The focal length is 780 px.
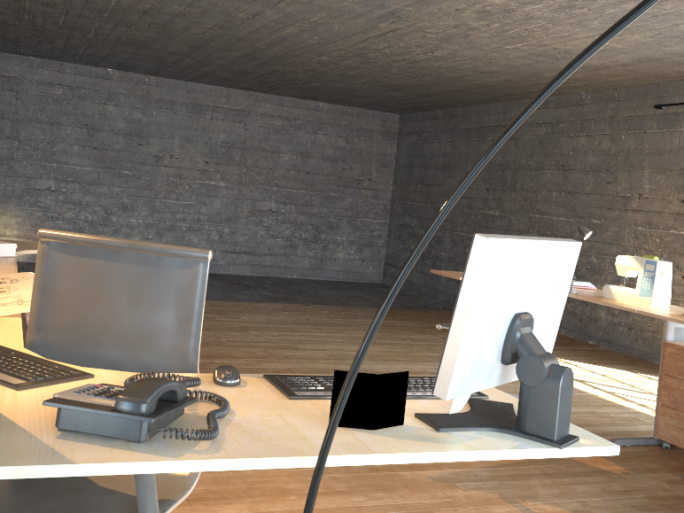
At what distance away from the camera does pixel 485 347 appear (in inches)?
60.3

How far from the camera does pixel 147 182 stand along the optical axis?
34.3 ft

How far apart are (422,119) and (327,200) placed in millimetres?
1830

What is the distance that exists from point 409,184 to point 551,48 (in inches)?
212

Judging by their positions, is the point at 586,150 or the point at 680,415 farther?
the point at 586,150

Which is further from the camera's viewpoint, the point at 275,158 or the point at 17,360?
the point at 275,158

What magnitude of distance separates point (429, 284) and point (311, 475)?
295 inches

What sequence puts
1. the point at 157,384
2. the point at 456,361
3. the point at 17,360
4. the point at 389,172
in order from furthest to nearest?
the point at 389,172, the point at 17,360, the point at 456,361, the point at 157,384

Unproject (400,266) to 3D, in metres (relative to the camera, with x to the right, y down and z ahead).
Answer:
(0.85, 0.13, 11.52)

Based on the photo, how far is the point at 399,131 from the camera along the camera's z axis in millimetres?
11800

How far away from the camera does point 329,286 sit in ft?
35.7

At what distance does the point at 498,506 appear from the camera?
10.7 ft

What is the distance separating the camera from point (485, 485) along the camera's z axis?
3.48 metres

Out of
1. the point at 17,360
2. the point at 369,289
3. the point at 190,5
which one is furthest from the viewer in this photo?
the point at 369,289

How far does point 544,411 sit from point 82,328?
1060mm

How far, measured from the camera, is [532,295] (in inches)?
64.4

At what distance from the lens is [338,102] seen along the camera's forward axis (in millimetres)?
11093

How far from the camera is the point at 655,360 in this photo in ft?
23.1

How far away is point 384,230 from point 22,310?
387 inches

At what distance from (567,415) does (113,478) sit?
1007 millimetres

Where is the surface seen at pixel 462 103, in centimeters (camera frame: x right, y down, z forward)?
(154, -195, 982)

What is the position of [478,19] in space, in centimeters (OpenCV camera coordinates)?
(96, -167, 538)

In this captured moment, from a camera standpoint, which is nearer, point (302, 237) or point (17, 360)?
point (17, 360)
